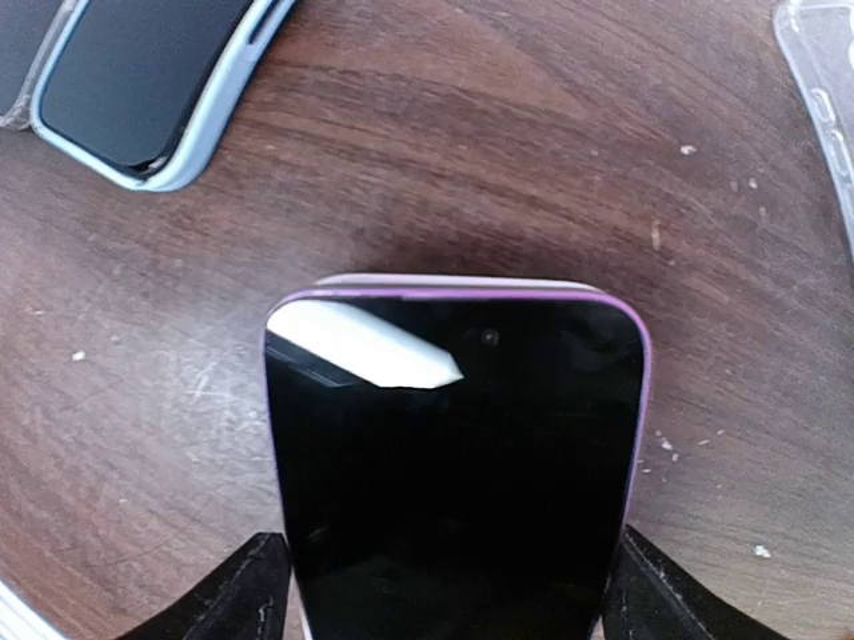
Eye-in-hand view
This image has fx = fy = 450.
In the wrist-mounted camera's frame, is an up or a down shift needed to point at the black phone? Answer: up
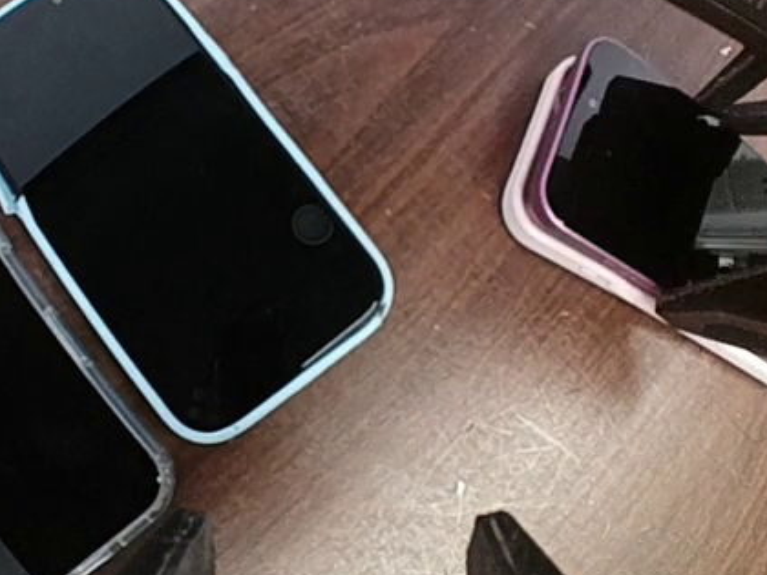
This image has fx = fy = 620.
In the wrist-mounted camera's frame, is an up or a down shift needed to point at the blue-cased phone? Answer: up
